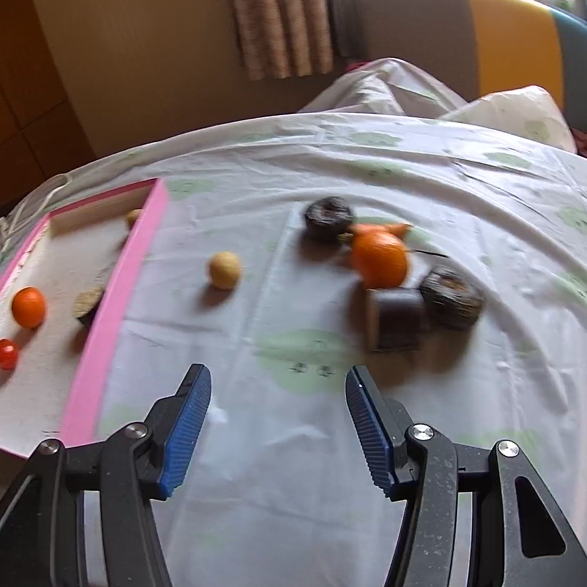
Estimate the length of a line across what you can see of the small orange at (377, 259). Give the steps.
Real size ≈ 3.5 cm
Endpoints: (351, 259), (407, 259)
Size in pixels = 407 − 351 = 56 px
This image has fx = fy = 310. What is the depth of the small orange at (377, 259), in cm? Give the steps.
Depth = focal length × real size / size in pixels = 310 × 3.5 / 56 = 19.4 cm
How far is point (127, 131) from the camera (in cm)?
134.5
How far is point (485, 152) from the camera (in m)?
0.30
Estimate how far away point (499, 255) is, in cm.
20.1
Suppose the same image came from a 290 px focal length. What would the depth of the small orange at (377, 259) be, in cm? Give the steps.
Depth = focal length × real size / size in pixels = 290 × 3.5 / 56 = 18.1 cm
